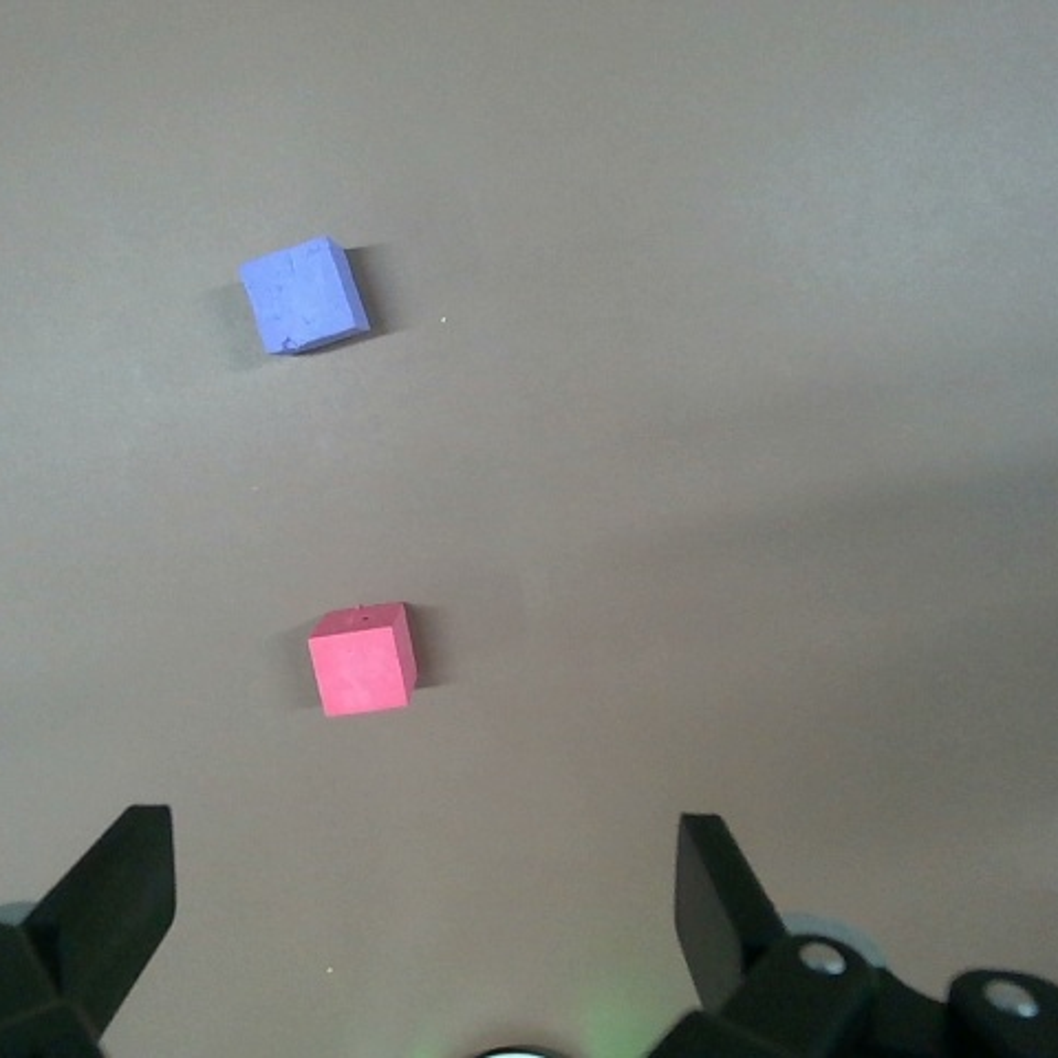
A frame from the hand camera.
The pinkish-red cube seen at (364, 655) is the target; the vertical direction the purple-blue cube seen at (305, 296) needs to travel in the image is down.
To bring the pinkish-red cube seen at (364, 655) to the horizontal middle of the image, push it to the right.
